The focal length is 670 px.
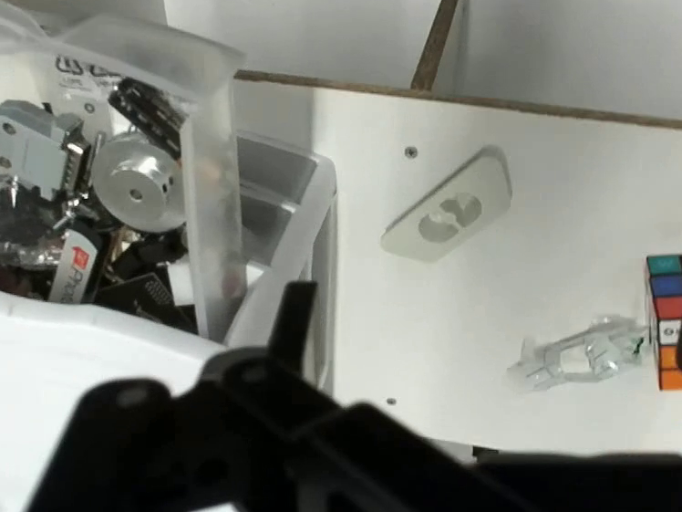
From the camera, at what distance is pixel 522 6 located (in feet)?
2.02

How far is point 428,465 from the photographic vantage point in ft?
0.28

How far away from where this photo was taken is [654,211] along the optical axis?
374 mm

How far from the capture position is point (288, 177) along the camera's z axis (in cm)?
38.1

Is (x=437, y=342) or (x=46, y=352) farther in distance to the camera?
(x=437, y=342)

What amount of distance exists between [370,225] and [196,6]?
1.263 ft

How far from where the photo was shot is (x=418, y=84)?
1.256 feet

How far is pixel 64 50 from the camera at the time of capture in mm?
223

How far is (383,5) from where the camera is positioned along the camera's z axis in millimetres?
642

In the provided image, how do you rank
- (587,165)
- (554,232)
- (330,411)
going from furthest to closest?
(554,232) > (587,165) > (330,411)

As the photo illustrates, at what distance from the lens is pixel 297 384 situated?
0.11 meters

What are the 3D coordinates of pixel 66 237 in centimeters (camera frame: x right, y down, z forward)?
(-12.4, -0.8, 31.1)

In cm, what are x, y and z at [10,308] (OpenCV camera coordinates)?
(-13.6, 2.2, 28.6)

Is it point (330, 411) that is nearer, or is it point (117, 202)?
point (330, 411)

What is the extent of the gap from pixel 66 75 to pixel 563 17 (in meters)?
0.49

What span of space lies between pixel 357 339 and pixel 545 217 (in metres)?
0.17

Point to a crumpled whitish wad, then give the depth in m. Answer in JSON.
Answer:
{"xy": [585, 352], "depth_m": 0.445}

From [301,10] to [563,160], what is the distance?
1.267 feet
